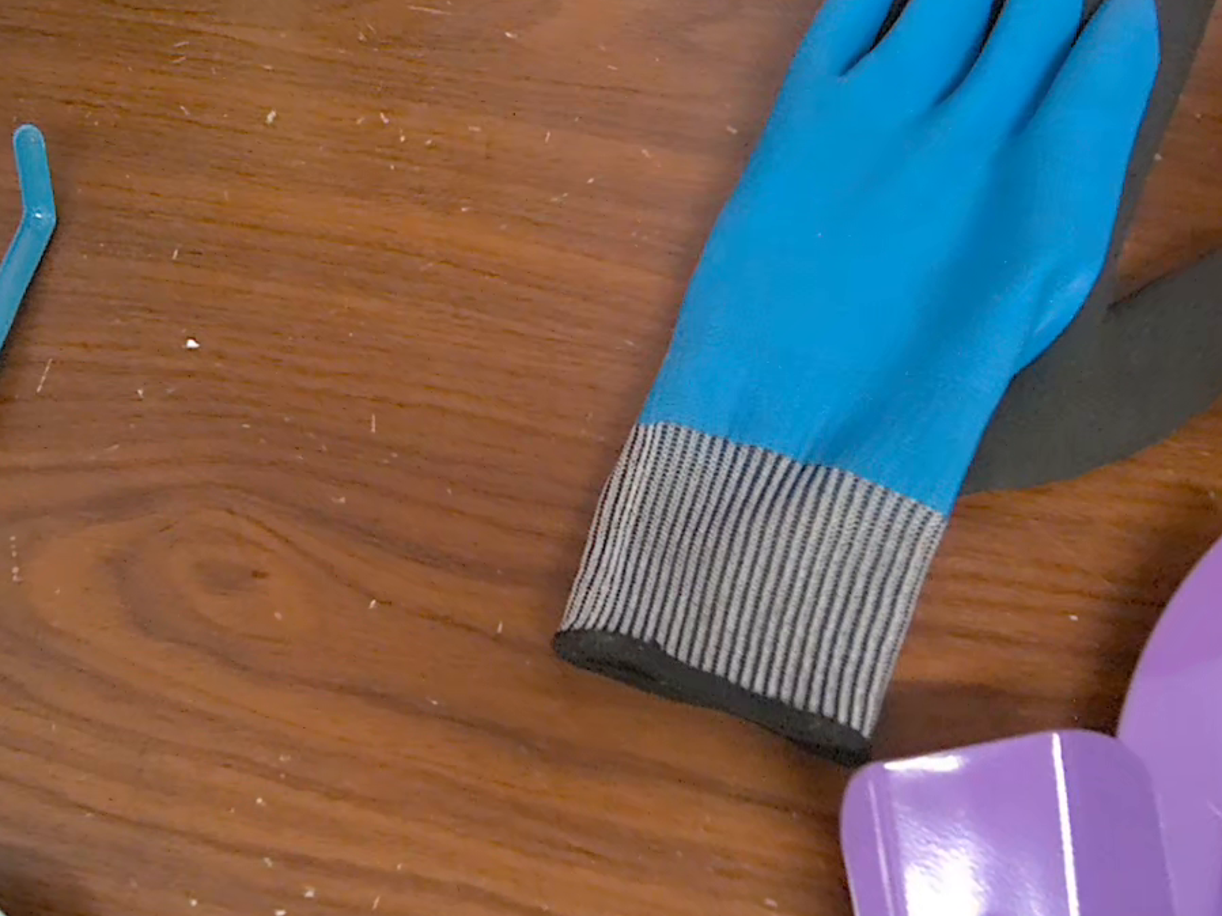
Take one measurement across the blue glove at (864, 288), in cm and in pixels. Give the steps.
Physical size ≈ 8.4 cm
Opposite edges: (718, 219), (1026, 365)
Size in the image = √((1026 - 718)² + (365 - 219)²) = 341 px
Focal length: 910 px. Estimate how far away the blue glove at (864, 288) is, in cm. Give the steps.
Depth = focal length · physical size / size in the image = 910 · 8.4 / 341 = 22.4 cm
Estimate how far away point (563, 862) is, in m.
0.221
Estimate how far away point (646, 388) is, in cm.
25.0
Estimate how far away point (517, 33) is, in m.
0.281
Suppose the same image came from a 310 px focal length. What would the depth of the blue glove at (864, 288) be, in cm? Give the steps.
Depth = focal length · physical size / size in the image = 310 · 8.4 / 341 = 7.6 cm
